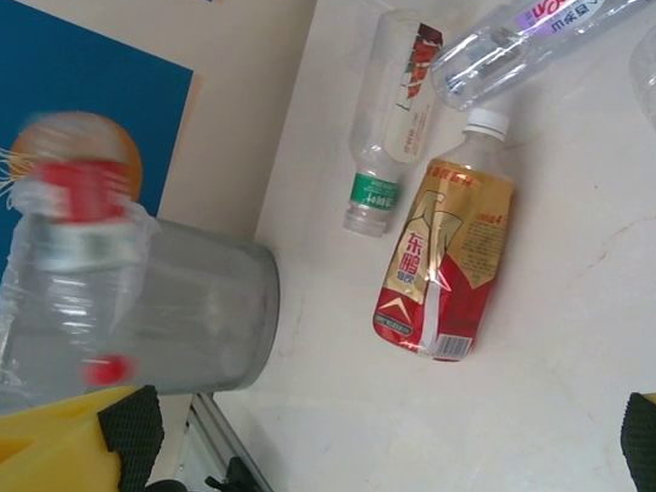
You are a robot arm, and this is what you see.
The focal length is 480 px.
The approach depth from the fingertips to the gold-and-red bottle located at (443,258) is about 8.7 inches.
The approach depth from the fingertips to the bluish-label bottle located at (547,9) is about 10.7 inches.
The approach depth from the fingertips to the green-capped bottle located at (391,118) is about 13.8 inches.
For the fingers to line up with the bluish-label bottle located at (547,9), the hand should shift 3.9 inches right.
From the wrist cam's viewpoint, getting the tool on the bluish-label bottle located at (547,9) means going up.
